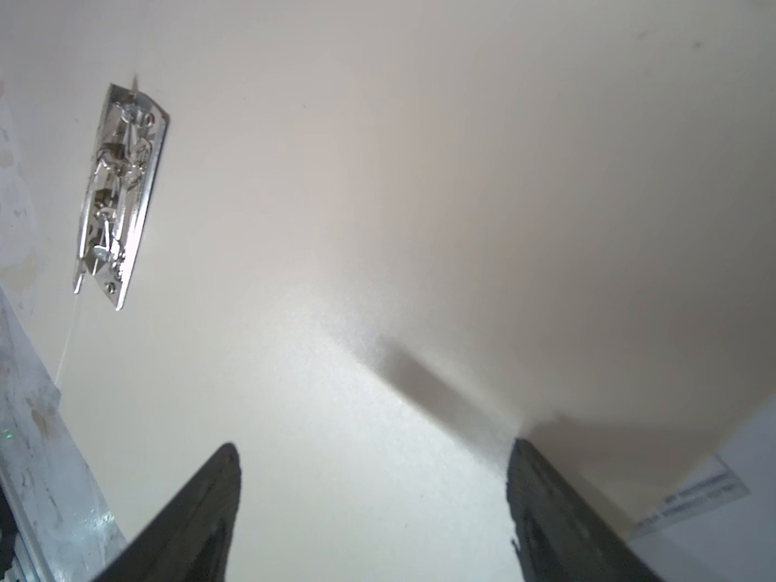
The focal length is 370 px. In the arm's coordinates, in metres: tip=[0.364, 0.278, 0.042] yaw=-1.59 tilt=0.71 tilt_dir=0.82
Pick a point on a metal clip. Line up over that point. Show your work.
Metal clip: pixel (131, 130)
Spot straight below the gripper: (409, 427)
Gap right in the picture ~ -0.142 m
Gap up in the picture ~ 0.103 m
Picture right, in the arm's axes = (cos(yaw), sin(yaw)) = (cos(-1.59), sin(-1.59)) = (-0.019, -1.000)
Picture up, in the arm's axes = (-sin(yaw), cos(yaw)) = (1.000, -0.019)
Move = gap right * picture right + gap up * picture up = -0.142 * (-0.019, -1.000) + 0.103 * (1.000, -0.019) = (0.106, 0.140) m
Target = tip + move = (0.364, 0.278) + (0.106, 0.140) = (0.470, 0.418) m
Length of the move = sqrt(0.106**2 + 0.140**2) = 0.176 m
Lined up already (within 0.02 m)? 0.176 >= 0.02, so no
